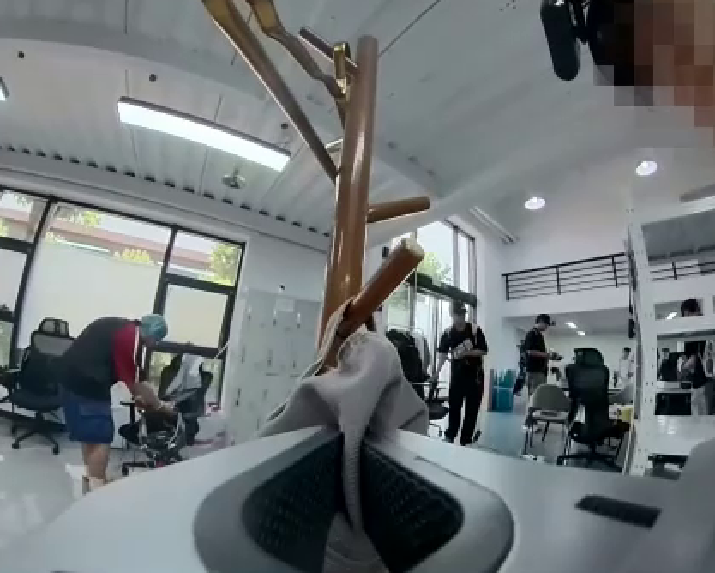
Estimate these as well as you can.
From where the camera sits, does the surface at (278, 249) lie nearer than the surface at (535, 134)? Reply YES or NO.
NO.
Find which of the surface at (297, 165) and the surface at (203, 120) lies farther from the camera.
The surface at (297, 165).
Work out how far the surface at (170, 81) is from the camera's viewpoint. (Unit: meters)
1.27 m.
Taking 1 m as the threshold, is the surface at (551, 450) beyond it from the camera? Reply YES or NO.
YES.
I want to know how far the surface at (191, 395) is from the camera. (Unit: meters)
1.96 m.
